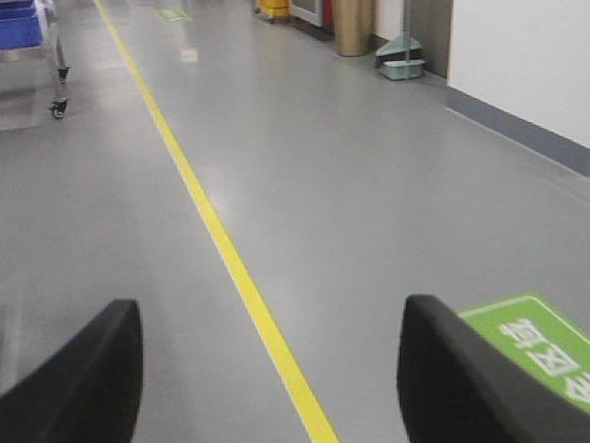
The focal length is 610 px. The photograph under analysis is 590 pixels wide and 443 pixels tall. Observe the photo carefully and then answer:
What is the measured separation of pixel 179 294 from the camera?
6.046 feet

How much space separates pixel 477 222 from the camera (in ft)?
7.073

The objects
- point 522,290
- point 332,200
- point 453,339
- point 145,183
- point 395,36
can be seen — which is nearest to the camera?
point 453,339

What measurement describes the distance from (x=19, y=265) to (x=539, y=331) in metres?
1.584

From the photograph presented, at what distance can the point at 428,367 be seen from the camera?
0.106 meters

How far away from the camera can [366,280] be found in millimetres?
1869

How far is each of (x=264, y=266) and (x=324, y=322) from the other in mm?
332

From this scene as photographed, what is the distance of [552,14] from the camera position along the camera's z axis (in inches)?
95.36

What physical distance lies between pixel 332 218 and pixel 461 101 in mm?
1251

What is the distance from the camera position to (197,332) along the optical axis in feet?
5.514

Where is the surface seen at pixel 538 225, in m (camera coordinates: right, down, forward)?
(0.824, 0.013, 2.127)

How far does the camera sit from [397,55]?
12.172 ft

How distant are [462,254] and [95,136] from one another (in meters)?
1.929

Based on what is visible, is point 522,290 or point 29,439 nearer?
point 29,439

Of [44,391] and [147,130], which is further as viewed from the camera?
[147,130]

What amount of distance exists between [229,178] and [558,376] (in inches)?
57.75

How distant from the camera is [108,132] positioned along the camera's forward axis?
3062 mm

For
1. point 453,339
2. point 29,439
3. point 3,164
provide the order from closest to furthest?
1. point 29,439
2. point 453,339
3. point 3,164

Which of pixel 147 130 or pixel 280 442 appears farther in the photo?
pixel 147 130

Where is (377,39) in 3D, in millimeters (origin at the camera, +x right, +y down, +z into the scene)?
(572, -1255, 4188)

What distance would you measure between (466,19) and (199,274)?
1.851 meters

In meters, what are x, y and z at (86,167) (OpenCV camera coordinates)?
(-0.919, -0.239, 2.690)

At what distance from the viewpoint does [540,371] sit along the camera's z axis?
4.995 ft
